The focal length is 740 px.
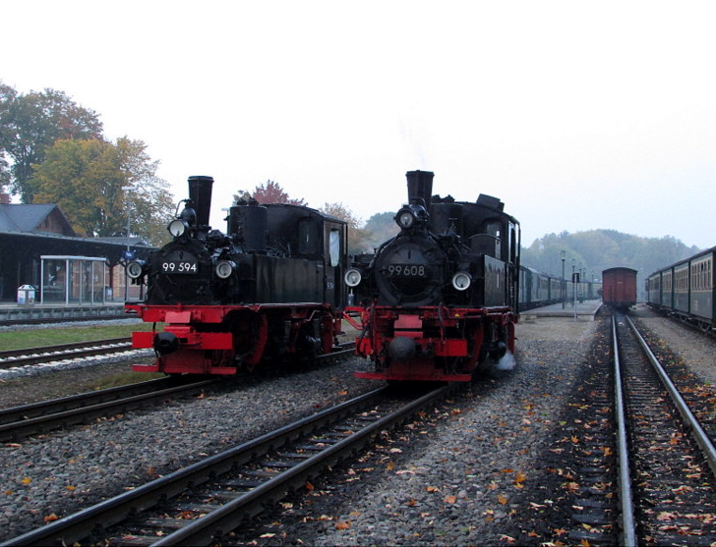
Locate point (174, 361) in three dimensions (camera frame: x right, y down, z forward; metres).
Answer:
(-3.06, 1.47, 12.28)

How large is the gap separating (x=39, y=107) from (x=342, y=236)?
51901mm

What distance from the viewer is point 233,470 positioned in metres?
6.75

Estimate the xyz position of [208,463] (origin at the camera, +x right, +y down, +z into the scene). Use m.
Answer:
(-1.32, 1.66, 6.47)

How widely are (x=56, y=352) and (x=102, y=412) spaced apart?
8090mm

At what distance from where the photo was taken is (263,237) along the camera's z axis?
1364cm

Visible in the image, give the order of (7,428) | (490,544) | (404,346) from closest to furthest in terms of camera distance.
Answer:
(490,544) < (7,428) < (404,346)

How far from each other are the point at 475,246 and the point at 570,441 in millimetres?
5112

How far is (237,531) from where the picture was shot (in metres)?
5.18

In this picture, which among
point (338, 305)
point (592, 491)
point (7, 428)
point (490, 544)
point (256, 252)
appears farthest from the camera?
point (338, 305)

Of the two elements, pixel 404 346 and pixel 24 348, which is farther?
pixel 24 348

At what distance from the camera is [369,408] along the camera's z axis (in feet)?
33.7

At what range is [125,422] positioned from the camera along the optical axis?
8.84m

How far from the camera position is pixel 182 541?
4.69 meters

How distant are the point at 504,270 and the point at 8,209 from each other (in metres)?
39.0

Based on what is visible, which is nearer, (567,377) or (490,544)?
(490,544)

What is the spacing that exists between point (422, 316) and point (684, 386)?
5.00 m

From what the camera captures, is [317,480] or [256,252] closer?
[317,480]

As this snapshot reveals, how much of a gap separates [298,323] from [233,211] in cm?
253

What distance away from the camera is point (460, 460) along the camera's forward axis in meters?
7.22

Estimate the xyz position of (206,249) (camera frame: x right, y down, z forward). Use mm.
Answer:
(-2577, -400, 12495)

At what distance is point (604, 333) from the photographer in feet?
89.5

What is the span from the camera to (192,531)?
4.76 metres
